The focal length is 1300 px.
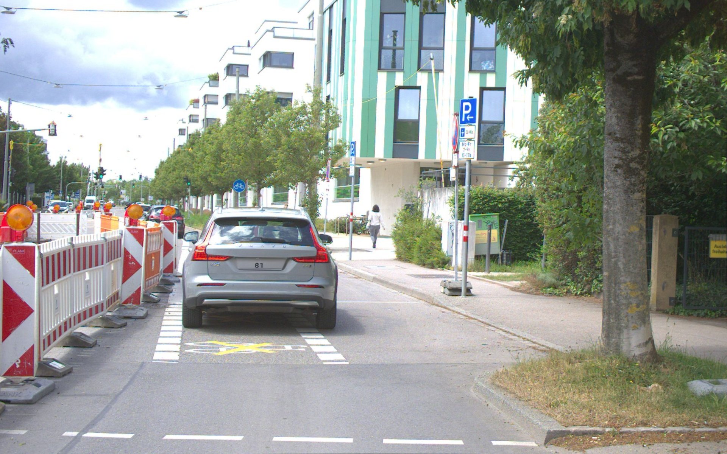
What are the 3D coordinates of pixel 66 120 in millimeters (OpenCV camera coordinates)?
(-18151, -6230, 79808)

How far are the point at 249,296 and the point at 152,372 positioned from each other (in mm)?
3039

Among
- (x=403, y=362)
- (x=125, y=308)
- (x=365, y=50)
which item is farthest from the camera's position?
(x=365, y=50)

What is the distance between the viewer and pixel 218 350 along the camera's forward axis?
43.9ft

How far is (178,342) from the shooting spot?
46.2 ft

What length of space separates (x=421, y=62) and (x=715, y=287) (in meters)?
39.3

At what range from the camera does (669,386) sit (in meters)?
10.0

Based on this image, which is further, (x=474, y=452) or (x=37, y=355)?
(x=37, y=355)

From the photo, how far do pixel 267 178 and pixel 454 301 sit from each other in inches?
1631

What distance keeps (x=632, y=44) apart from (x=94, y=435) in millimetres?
5083

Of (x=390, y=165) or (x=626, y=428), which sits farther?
(x=390, y=165)

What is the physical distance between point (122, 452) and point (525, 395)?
10.6ft

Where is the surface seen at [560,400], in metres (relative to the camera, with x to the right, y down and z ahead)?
(1.43, 1.27, 9.32)

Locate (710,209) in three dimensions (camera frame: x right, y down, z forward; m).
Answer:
(5.91, -0.21, 21.96)

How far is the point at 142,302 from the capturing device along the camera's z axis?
1708 centimetres

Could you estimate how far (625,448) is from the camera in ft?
26.8

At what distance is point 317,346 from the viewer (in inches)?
554

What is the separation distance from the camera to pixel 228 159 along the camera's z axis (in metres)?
71.8

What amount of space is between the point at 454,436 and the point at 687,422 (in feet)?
5.21

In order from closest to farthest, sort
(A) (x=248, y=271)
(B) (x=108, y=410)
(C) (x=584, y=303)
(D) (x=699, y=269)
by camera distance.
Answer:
(B) (x=108, y=410)
(A) (x=248, y=271)
(D) (x=699, y=269)
(C) (x=584, y=303)

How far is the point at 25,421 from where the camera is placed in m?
8.99

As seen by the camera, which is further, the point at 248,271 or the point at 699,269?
the point at 699,269

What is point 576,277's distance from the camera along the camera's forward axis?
880 inches
